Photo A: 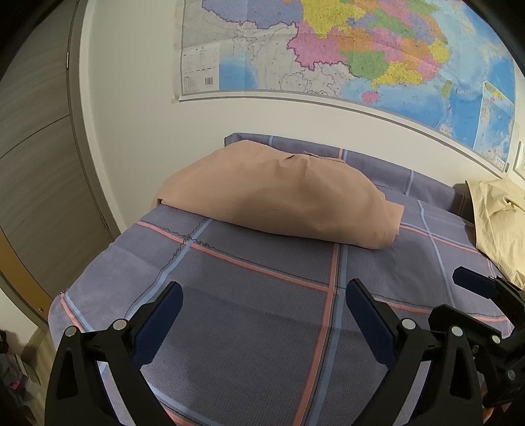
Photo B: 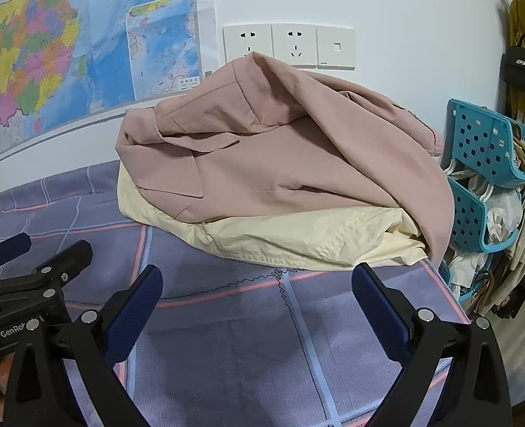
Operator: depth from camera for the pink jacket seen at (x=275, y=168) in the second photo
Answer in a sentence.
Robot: The depth at the pink jacket seen at (x=275, y=168) in the second photo is 281 mm.
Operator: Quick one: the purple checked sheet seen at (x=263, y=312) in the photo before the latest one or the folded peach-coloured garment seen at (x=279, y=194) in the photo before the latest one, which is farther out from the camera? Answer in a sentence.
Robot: Between the folded peach-coloured garment seen at (x=279, y=194) in the photo before the latest one and the purple checked sheet seen at (x=263, y=312) in the photo before the latest one, the object deeper in the scene is the folded peach-coloured garment.
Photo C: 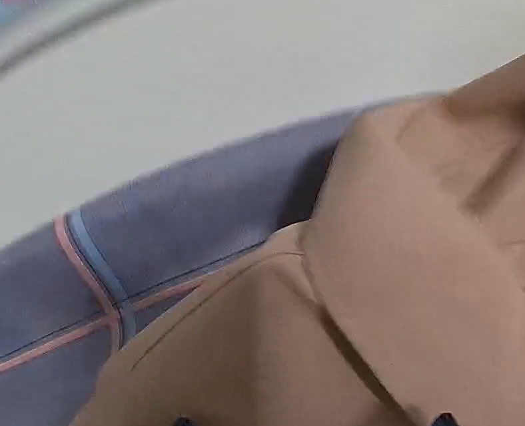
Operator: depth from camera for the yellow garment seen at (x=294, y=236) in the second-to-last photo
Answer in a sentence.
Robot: In camera coordinates, the yellow garment seen at (x=294, y=236) in the second-to-last photo has a depth of 246 mm.
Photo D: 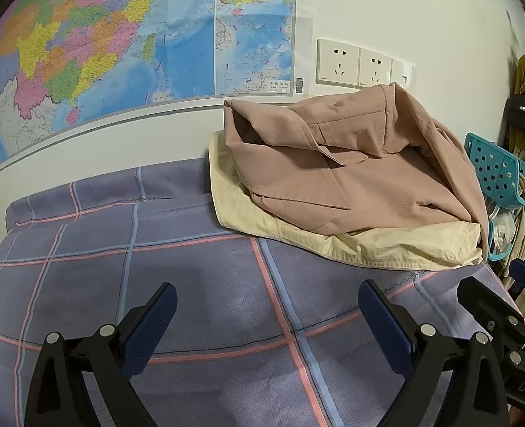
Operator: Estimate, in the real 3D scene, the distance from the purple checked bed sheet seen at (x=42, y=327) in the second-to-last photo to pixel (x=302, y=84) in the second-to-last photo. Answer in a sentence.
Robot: The real-world distance between the purple checked bed sheet seen at (x=42, y=327) in the second-to-last photo and pixel (x=302, y=84) in the second-to-last photo is approximately 208 mm.
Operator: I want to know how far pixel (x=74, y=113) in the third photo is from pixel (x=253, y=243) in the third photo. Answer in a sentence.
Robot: The Euclidean distance from pixel (x=74, y=113) in the third photo to pixel (x=253, y=243) in the third photo measures 119 mm.
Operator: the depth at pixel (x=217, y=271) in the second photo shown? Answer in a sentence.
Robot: Pixel (x=217, y=271) in the second photo shown has a depth from the camera of 283 mm.
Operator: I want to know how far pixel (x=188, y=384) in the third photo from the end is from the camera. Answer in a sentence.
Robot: Pixel (x=188, y=384) in the third photo from the end appears at a camera distance of 169 mm.
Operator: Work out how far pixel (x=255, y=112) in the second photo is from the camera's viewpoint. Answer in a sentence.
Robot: Along the camera's viewing axis, pixel (x=255, y=112) in the second photo is 294 mm out.
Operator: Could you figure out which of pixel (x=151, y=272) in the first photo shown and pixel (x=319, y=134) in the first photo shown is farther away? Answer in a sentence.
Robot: Between pixel (x=151, y=272) in the first photo shown and pixel (x=319, y=134) in the first photo shown, the greater distance from the camera belongs to pixel (x=319, y=134) in the first photo shown.
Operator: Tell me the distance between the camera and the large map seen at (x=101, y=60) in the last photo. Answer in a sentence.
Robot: Along the camera's viewing axis, the large map seen at (x=101, y=60) in the last photo is 291 mm out.
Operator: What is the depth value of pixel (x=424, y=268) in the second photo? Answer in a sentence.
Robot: The camera sees pixel (x=424, y=268) in the second photo at a depth of 236 mm.
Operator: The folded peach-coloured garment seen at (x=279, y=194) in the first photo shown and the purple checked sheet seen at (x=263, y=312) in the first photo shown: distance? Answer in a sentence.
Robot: The vector from the folded peach-coloured garment seen at (x=279, y=194) in the first photo shown to the purple checked sheet seen at (x=263, y=312) in the first photo shown has a length of 144 mm.
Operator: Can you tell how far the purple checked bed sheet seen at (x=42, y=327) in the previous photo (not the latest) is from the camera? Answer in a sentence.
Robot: Looking through the camera, the purple checked bed sheet seen at (x=42, y=327) in the previous photo (not the latest) is about 229 mm away.
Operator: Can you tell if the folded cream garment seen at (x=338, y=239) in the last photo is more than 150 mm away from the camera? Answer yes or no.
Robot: Yes
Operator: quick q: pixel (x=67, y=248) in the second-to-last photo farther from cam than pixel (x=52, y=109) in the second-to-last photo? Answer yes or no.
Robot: Yes
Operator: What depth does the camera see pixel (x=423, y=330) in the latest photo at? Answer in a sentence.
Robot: From the lens, pixel (x=423, y=330) in the latest photo is about 58 mm away.
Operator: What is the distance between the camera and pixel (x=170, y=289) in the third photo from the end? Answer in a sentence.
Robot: The estimated depth of pixel (x=170, y=289) in the third photo from the end from the camera is 263 mm.
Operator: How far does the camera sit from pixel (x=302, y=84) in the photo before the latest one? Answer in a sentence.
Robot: The distance between the lens and pixel (x=302, y=84) in the photo before the latest one is 203 mm.
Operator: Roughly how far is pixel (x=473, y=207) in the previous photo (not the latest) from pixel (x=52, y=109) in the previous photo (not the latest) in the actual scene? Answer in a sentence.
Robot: distance from pixel (x=473, y=207) in the previous photo (not the latest) to pixel (x=52, y=109) in the previous photo (not the latest) is roughly 207 mm
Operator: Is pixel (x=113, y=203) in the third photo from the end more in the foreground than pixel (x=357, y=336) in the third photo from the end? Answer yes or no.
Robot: No
